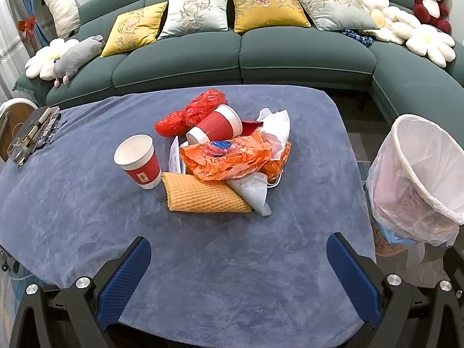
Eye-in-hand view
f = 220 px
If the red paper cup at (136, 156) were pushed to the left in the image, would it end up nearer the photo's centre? No
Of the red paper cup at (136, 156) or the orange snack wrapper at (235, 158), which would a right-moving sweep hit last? The orange snack wrapper
